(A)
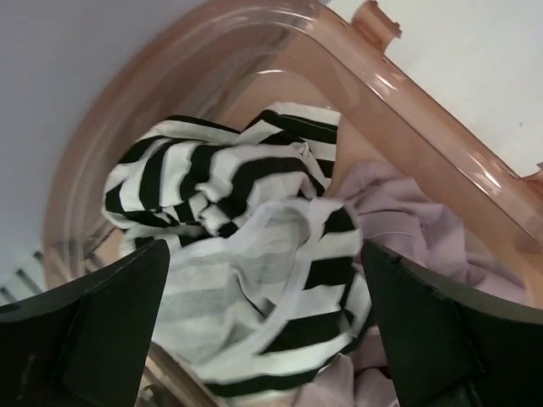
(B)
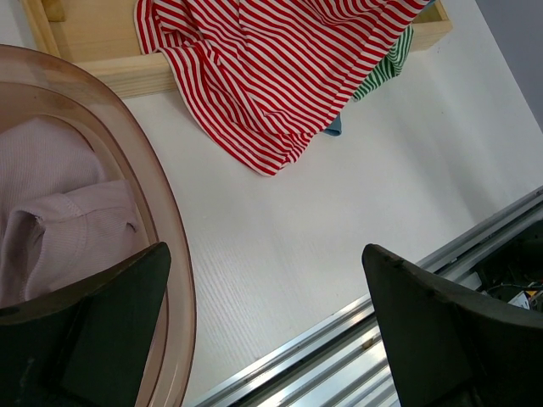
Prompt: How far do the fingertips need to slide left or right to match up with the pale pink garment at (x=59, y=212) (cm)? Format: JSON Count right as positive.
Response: {"right_cm": -13.9}

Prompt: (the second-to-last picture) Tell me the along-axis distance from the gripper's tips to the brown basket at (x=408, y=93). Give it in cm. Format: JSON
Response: {"result_cm": 15.7}

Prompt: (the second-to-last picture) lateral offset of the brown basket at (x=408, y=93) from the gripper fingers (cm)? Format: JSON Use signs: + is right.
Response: {"right_cm": 10.9}

